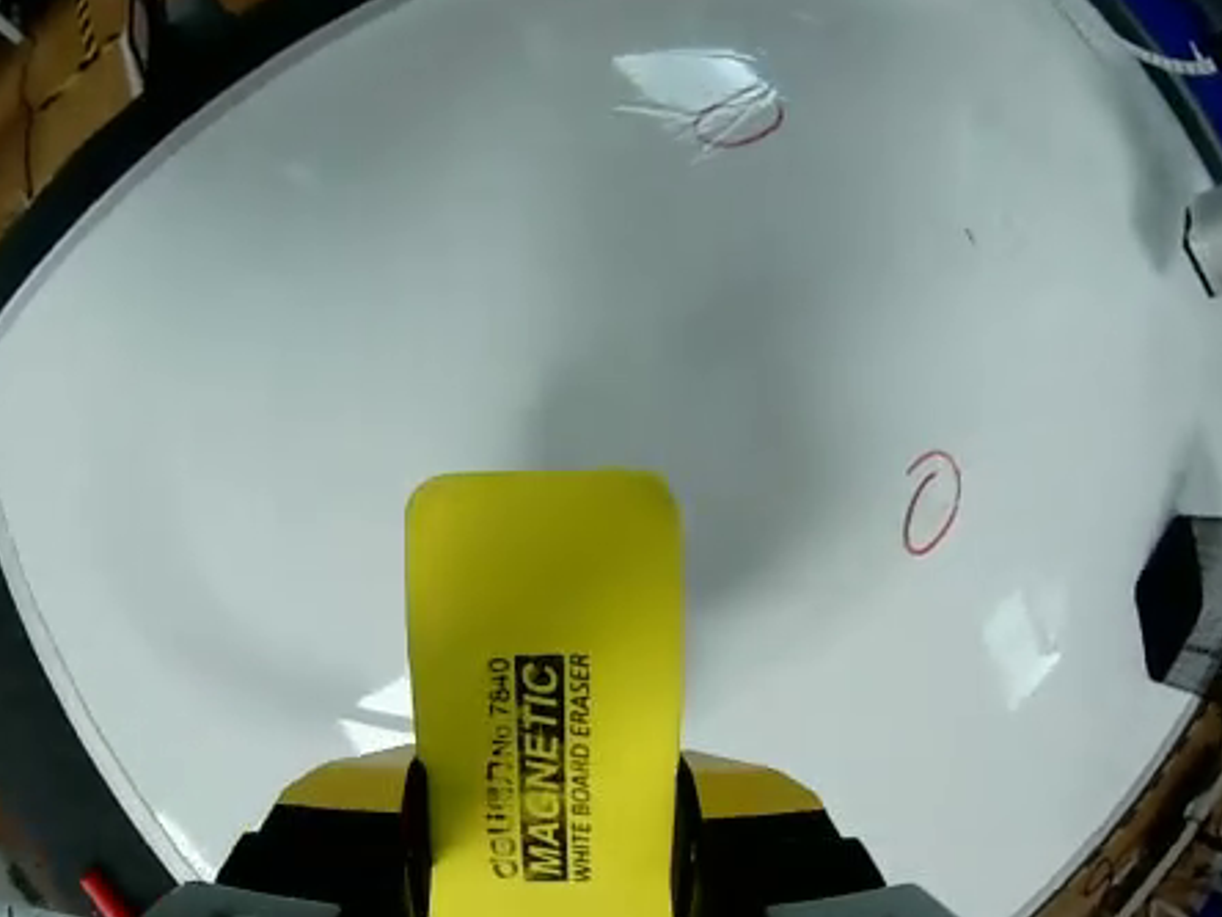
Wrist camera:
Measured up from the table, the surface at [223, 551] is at 0.0 centimeters.
